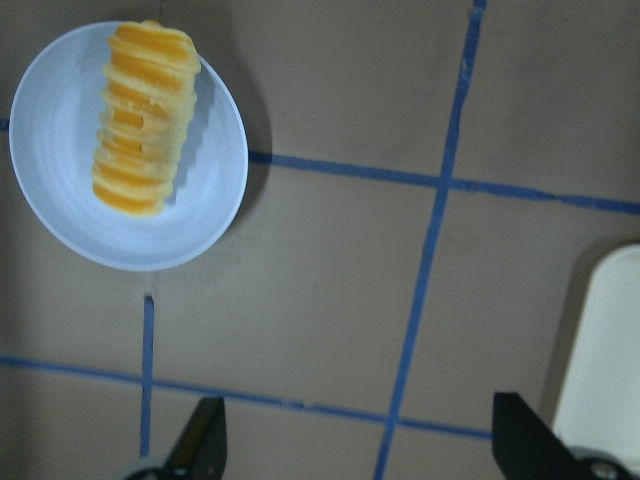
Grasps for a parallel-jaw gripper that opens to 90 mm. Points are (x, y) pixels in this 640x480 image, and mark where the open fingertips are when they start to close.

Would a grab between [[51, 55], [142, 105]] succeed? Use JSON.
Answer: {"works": false, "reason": "finger_hits_object"}

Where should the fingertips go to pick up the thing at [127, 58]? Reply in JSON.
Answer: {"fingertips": [[97, 105], [194, 143]]}

